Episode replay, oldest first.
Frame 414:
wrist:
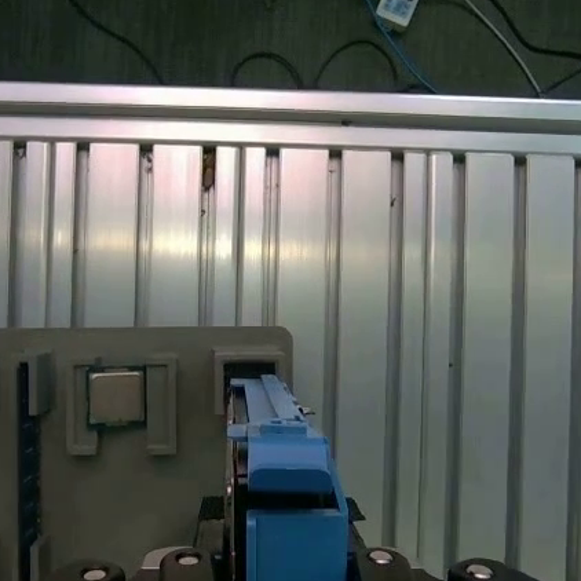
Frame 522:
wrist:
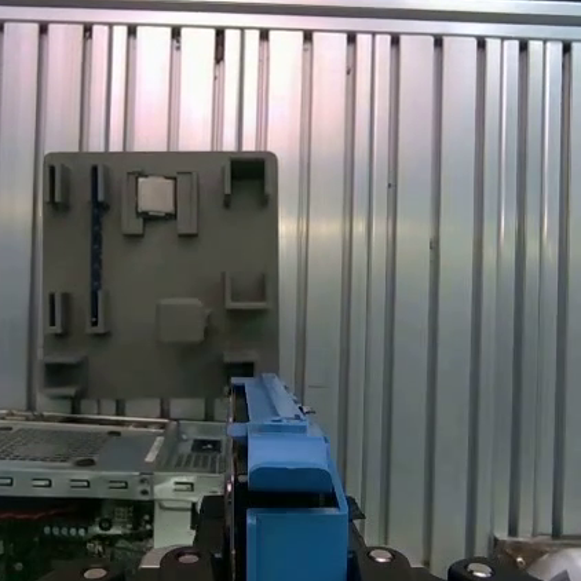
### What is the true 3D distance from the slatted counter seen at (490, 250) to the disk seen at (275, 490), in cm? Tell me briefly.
Close to 44.7 cm.

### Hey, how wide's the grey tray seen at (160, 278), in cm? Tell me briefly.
I'd say 20.7 cm.

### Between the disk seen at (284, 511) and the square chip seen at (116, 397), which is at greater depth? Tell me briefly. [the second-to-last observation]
It would be the square chip.

